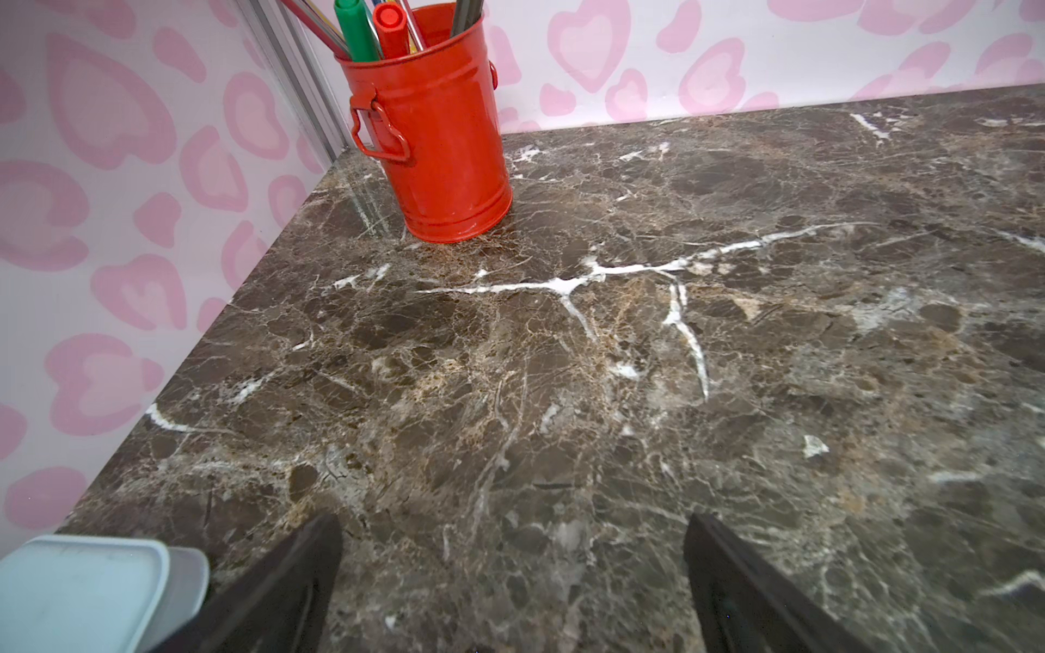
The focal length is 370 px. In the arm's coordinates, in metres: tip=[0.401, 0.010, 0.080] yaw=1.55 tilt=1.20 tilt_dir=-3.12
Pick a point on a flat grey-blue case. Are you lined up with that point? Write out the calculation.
Flat grey-blue case: pixel (79, 587)
Going straight down, the gripper lands at: (530, 579)
Offset right in the picture ≈ -0.175 m
Offset up in the picture ≈ -0.003 m
Picture right, in the arm's axes = (cos(yaw), sin(yaw)) = (cos(1.55), sin(1.55)) = (0.021, 1.000)
Picture up, in the arm's axes = (-sin(yaw), cos(yaw)) = (-1.000, 0.021)
Move = offset right × picture right + offset up × picture up = -0.175 × (0.021, 1.000) + (-0.003) × (-1.000, 0.021) = (-0.001, -0.175) m
New position = tip + move = (0.401, 0.010) + (-0.001, -0.175) = (0.400, -0.165) m
Distance to move = √((-0.001)² + (-0.175)²) = 0.175 m
Lined up (within 0.02 m)? 0.175 ≥ 0.02, so no
